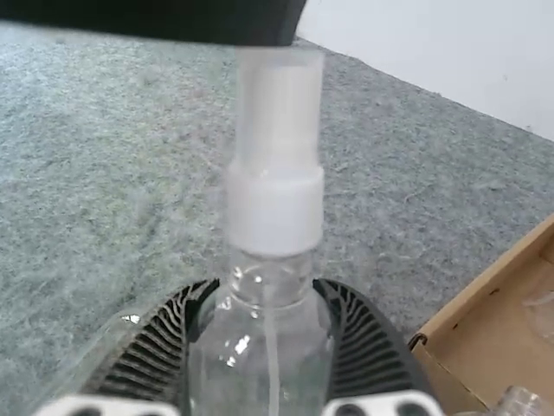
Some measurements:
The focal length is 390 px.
distance from camera to the spot at pixel [359, 329] in centimetres? Use a full sentence.
Answer: Measured from the camera, the spot at pixel [359, 329] is 9.8 centimetres away.
In this picture, how far from the camera is the spot at pixel [375, 115] in centimetres? Use a full sentence.
Answer: The spot at pixel [375, 115] is at a depth of 39.1 centimetres.
Quick one: the spot at pixel [220, 102] or the spot at pixel [94, 159], which is farther out from the camera? Use a full sentence.
Answer: As for the spot at pixel [94, 159] and the spot at pixel [220, 102], the farther away is the spot at pixel [220, 102].
